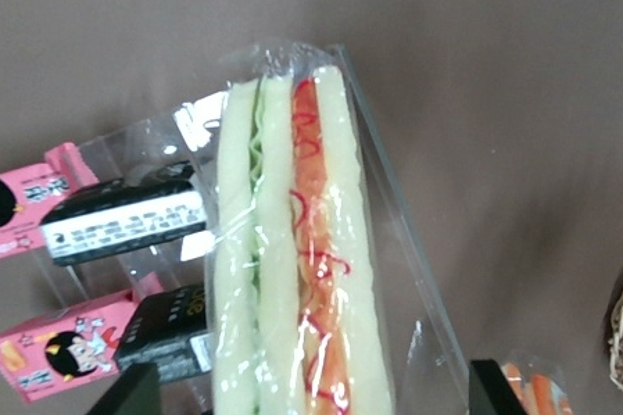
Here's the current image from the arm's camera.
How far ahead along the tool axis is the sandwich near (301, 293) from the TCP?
1.7 centimetres
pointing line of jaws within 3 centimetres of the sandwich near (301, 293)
yes
